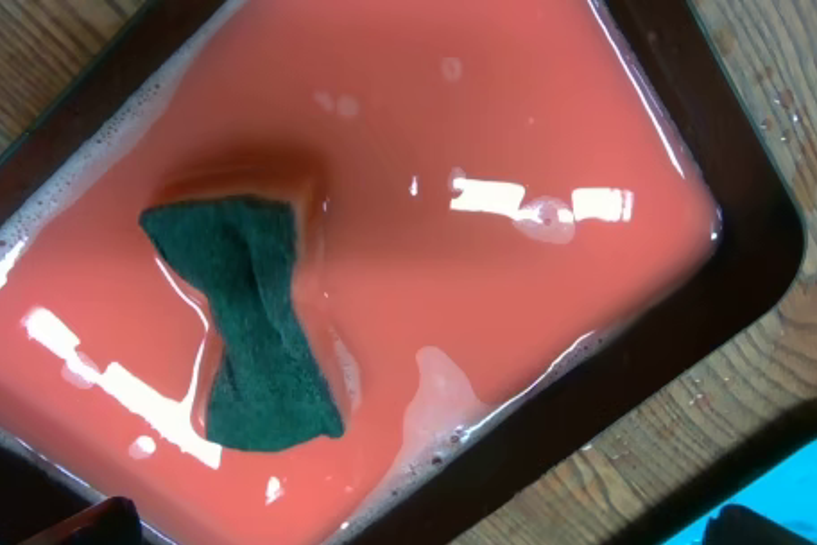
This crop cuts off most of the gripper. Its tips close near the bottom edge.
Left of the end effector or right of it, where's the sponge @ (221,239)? left
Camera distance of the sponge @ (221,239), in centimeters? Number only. 17.0
